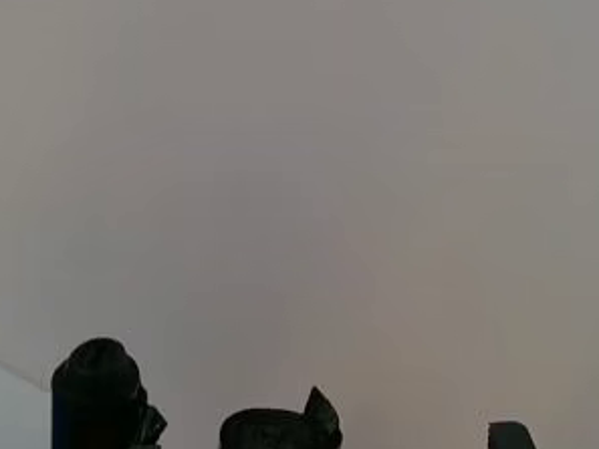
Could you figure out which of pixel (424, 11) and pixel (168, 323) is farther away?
pixel (168, 323)
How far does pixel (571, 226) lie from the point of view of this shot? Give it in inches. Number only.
13.8
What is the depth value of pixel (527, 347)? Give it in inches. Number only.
14.9
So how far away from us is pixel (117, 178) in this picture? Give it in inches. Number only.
19.1
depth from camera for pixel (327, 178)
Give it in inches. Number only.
16.1
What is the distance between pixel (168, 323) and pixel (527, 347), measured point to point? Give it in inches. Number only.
8.8
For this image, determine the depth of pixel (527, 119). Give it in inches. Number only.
13.7
